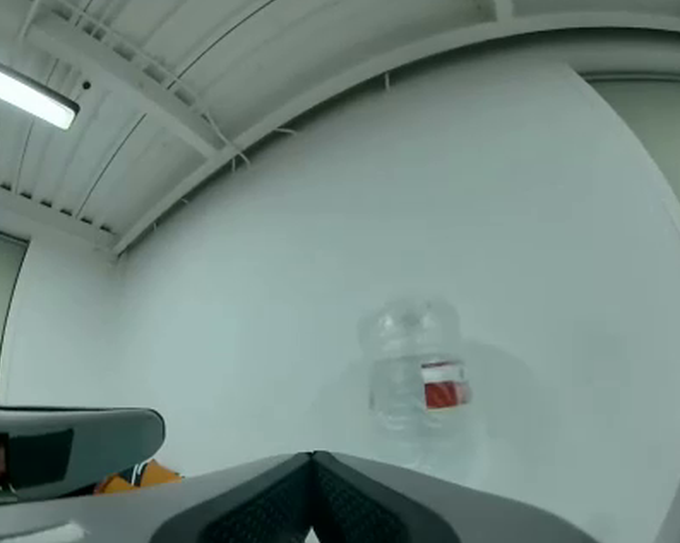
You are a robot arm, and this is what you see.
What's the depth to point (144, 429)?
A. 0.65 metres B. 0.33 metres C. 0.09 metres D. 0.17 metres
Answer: C.
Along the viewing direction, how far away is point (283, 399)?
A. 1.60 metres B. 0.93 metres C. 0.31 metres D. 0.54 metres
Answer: B.
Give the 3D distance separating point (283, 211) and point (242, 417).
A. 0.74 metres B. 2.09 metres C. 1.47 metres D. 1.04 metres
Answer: D.
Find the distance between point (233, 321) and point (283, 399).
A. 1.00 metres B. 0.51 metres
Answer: B.
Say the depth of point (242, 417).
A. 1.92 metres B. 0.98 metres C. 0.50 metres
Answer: B.
